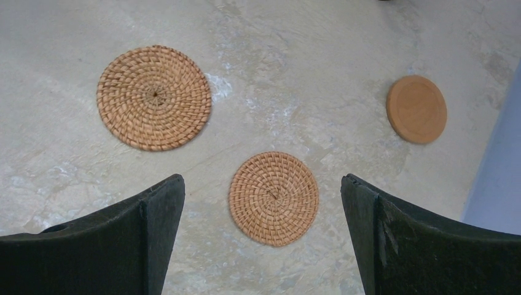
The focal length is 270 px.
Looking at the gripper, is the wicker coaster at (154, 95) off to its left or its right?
left

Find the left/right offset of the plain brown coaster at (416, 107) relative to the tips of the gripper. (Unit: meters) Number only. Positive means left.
-0.196

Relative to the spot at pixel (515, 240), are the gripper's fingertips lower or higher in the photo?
higher

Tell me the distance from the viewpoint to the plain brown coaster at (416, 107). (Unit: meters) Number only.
0.340

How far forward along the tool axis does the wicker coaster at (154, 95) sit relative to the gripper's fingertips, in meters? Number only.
0.128

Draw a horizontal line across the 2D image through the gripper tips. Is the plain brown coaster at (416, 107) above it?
yes

